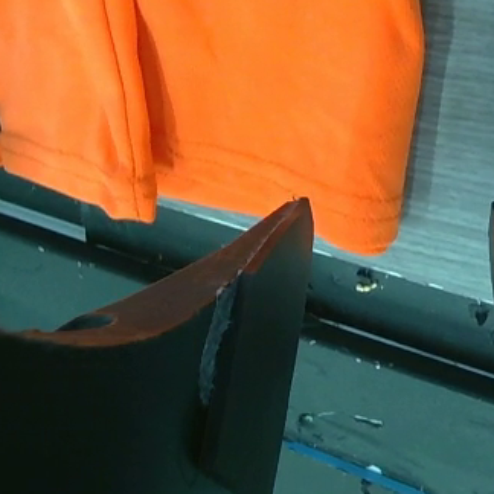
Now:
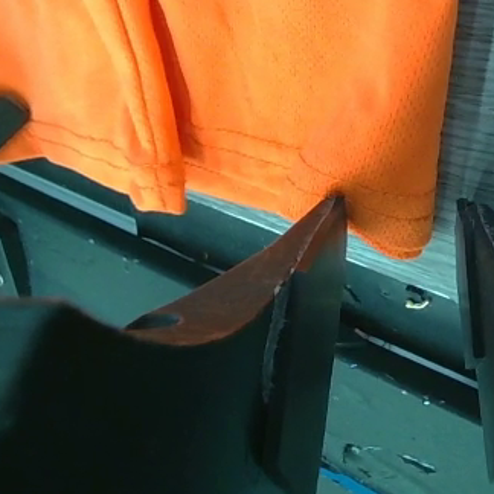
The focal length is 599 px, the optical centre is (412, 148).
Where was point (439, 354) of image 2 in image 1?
[385, 327]
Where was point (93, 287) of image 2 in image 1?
[37, 294]
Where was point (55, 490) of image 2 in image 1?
on the gripper
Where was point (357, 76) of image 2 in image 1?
[339, 102]
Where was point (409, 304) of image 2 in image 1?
[359, 287]
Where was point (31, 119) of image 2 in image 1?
[0, 131]
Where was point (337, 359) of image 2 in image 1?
[300, 340]
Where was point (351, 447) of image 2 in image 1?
[305, 416]
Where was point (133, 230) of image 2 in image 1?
[82, 238]
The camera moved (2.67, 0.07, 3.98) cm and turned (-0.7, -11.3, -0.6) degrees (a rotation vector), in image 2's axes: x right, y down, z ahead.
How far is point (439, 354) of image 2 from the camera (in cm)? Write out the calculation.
Match in image 1: (385, 327)
Lens distortion: small
Without the rotation = (385, 327) rotated by (0.7, 11.3, 0.6) degrees = (502, 321)
Disparity in x = 502 − 439 = 63 px
Pixels from centre = 502 − 412 = 90 px
Depth = (focal length × move right − pixels from centre × move ahead) / disparity = (599 × 2.67 − 90 × 3.98) / 63 = (1599.33 − 358.2) / 63 = 1241.13 / 63 = 19.7 cm
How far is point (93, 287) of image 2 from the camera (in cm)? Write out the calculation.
Match in image 1: (37, 294)
Lens distortion: small
Without the rotation = (37, 294) rotated by (0.7, 11.3, 0.6) degrees = (185, 270)
Disparity in x = 185 − 93 = 92 px
Pixels from centre = 185 − 412 = -227 px
Depth = (focal length × move right − pixels from centre × move ahead) / disparity = (599 × 2.67 − (-227) × 3.98) / 92 = (1599.33 − (-903.46)) / 92 = 2502.79 / 92 = 27.2 cm
